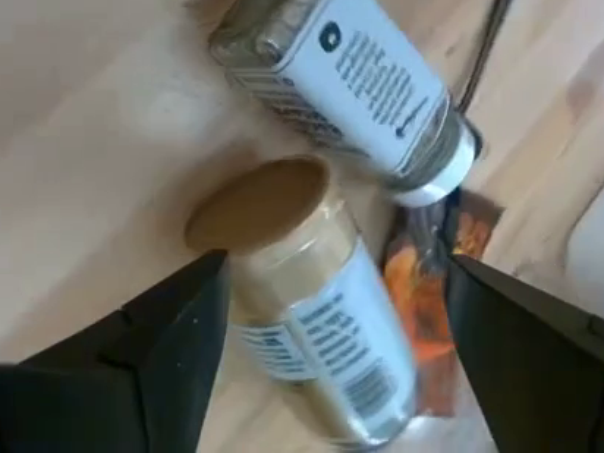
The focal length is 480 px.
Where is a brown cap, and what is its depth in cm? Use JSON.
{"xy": [260, 207], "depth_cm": 16.7}
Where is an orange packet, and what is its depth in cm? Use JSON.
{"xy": [420, 298], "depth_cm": 25.0}
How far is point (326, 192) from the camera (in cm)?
15.8
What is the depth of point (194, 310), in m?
0.079
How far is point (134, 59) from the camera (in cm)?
16.1
